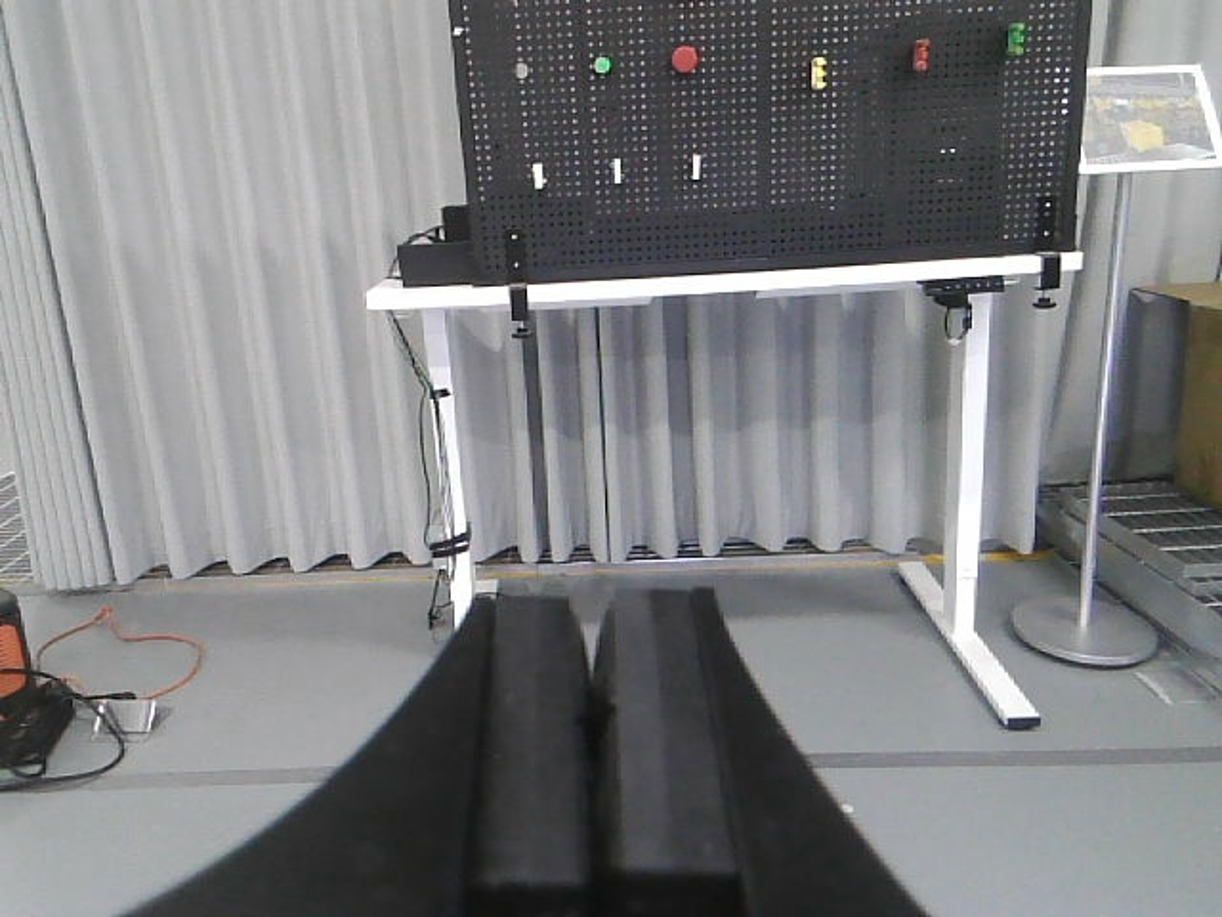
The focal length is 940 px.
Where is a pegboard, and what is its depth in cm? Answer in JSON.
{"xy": [762, 172], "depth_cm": 151.1}
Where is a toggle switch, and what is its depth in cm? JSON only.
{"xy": [919, 56], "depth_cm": 144.5}
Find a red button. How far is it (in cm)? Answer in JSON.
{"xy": [684, 60], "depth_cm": 144.6}
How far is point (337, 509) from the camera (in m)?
2.430
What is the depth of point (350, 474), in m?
2.360
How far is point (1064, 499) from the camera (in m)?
2.303
